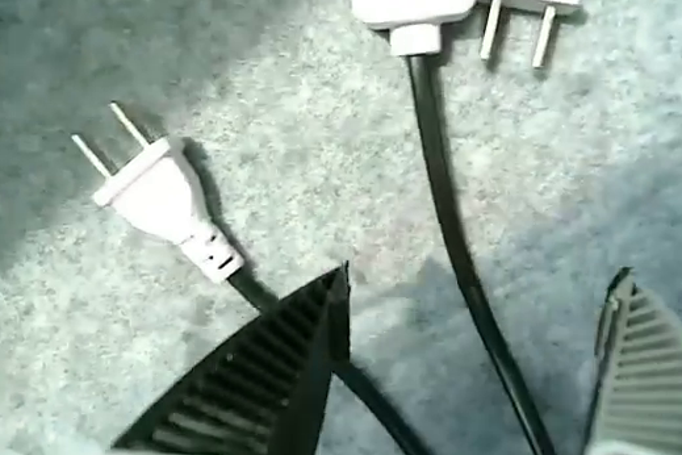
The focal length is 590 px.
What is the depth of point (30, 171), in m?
0.16
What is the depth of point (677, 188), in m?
0.15
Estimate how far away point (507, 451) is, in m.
0.16
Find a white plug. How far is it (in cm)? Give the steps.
Location: (154, 192)
Edge pixels: (139, 227), (185, 158)
Size in pixels = sqrt((185 - 139)^2 + (227 - 158)^2) = 83 px
Real size ≈ 2.2 cm
Depth = focal length * real size / size in pixels = 590 * 2.2 / 83 = 15.6 cm
